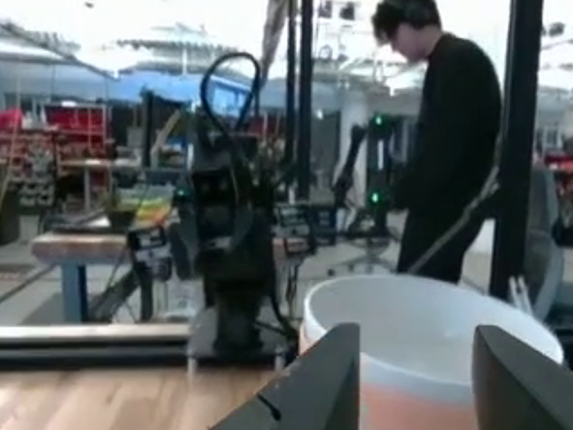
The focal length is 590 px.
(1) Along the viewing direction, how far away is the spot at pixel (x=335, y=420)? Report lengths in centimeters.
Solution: 7 cm or so.
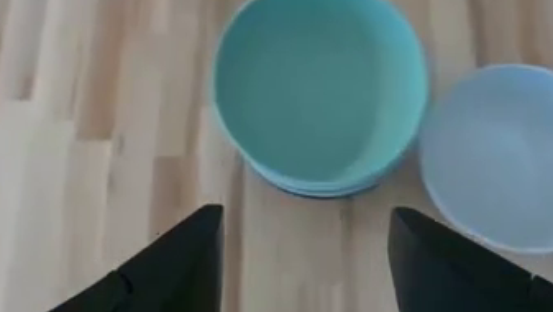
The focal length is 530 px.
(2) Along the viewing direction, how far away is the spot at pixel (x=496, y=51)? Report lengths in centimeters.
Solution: 52 cm or so.
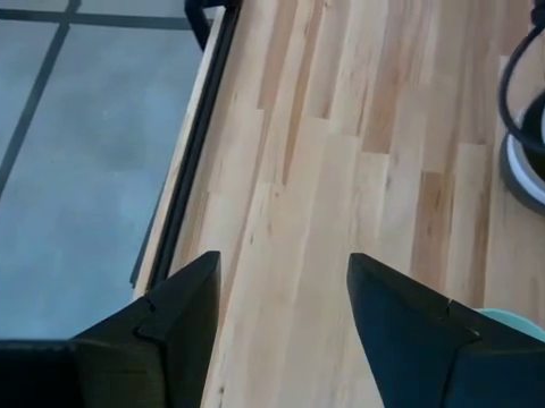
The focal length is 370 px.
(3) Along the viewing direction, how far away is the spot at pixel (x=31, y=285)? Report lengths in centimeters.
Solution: 149 cm or so.
